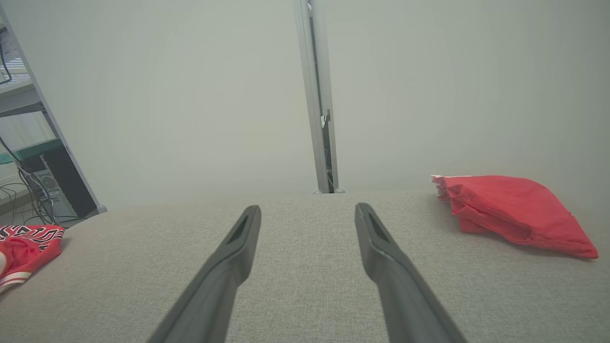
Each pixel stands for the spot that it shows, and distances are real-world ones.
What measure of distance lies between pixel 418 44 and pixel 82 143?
47.06 inches

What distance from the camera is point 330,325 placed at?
8.46 inches

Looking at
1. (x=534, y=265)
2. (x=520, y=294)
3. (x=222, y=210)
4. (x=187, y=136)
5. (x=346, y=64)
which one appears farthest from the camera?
(x=187, y=136)

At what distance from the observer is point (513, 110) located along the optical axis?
60.9 cm

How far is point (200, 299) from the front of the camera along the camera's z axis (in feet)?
0.204

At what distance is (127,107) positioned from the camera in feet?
2.585

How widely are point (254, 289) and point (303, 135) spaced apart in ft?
1.815

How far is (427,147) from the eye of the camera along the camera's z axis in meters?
0.691

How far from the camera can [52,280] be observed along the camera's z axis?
33.5 cm

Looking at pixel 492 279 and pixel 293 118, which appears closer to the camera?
pixel 492 279

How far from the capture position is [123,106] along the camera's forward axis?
2.586 feet

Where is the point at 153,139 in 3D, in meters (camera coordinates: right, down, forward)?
(-0.531, -0.175, 0.823)

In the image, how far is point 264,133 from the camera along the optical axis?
29.65 inches

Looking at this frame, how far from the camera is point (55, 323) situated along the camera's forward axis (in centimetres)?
26.1

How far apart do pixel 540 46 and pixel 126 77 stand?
3.835 ft

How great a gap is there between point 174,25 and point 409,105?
704mm

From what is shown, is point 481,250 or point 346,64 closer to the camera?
point 481,250

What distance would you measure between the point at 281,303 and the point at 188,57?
2.460 feet

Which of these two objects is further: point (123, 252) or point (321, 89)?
point (321, 89)

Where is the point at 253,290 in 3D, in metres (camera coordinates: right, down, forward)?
(-0.057, 0.114, 0.264)

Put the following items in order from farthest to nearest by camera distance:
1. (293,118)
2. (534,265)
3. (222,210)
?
(293,118), (222,210), (534,265)

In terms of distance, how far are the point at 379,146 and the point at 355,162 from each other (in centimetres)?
8.7

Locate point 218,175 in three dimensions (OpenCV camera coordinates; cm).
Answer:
(-30.7, -5.0, 84.3)
